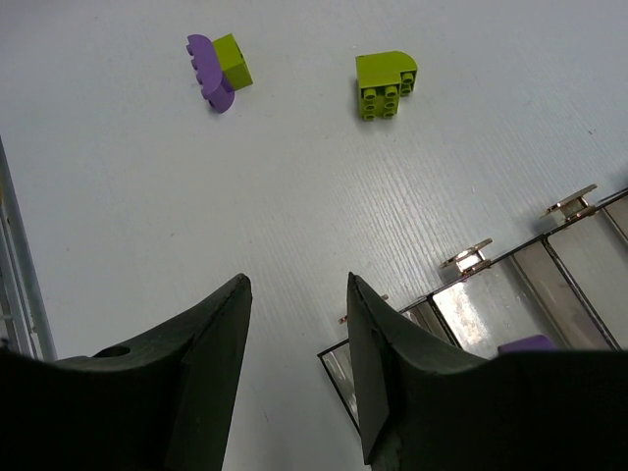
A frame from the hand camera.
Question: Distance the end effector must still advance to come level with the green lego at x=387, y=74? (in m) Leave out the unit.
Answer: 0.203

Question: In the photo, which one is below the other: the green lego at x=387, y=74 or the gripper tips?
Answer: the gripper tips

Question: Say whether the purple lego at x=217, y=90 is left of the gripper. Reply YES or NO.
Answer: YES

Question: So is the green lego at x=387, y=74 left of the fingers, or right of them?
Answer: right

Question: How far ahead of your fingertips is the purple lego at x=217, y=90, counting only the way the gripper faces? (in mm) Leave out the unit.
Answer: 224

